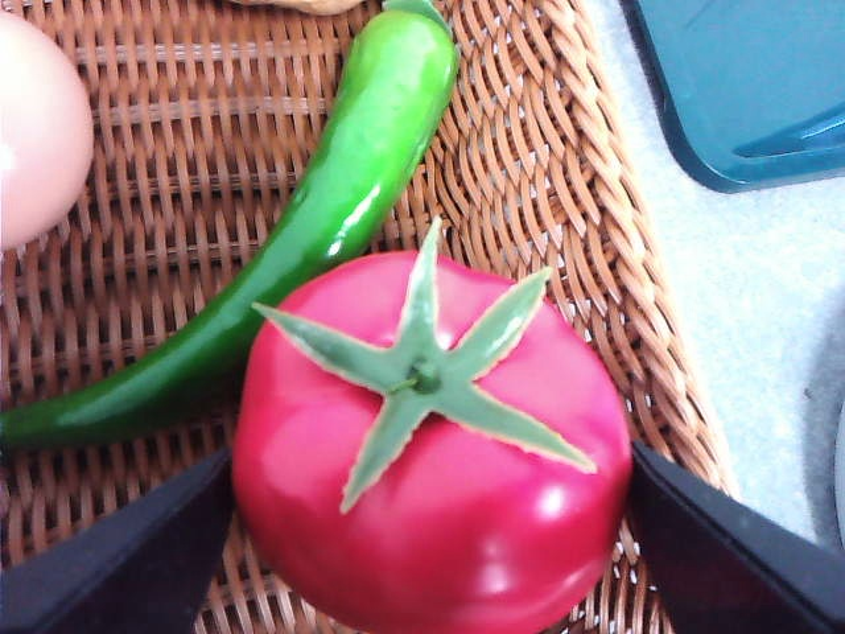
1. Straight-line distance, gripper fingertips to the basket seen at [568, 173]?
around 81 millimetres
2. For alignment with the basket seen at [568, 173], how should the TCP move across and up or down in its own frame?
right: 34 millimetres and up: 52 millimetres
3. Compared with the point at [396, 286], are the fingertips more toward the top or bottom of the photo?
bottom
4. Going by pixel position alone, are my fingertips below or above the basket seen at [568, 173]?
below
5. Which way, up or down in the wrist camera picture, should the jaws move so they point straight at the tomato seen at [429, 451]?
up
